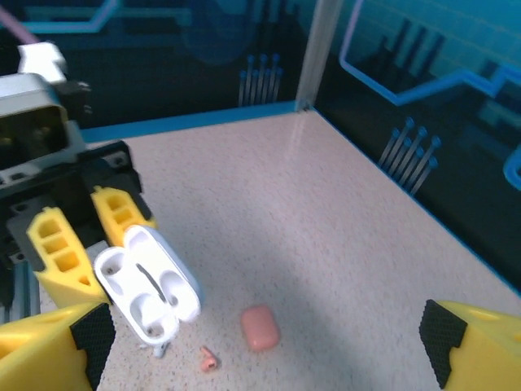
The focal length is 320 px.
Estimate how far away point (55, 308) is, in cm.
42.2
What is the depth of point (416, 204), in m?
0.692
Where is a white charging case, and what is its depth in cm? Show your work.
Pixel: (155, 305)
Endpoints: (119, 247), (178, 322)
Span in pixels = sqrt((178 - 119)^2 + (322 - 247)^2) = 95 px
Actual span: about 5.3 cm
Distance = focal length * actual span / span in pixels = 320 * 5.3 / 95 = 17.9 cm
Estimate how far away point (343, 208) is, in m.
0.647
